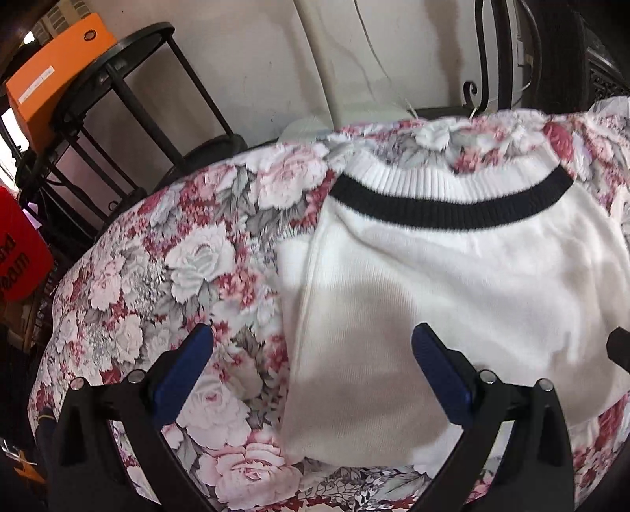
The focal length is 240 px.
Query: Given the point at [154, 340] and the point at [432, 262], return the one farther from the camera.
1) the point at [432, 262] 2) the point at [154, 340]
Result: 2
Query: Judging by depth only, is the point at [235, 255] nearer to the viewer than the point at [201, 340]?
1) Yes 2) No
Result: 2
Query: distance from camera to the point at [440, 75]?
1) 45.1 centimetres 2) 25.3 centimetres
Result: 1
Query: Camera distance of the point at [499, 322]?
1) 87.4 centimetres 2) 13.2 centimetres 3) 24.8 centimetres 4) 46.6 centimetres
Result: 2
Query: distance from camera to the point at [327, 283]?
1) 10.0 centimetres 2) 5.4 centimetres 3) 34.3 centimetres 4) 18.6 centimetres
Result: 4
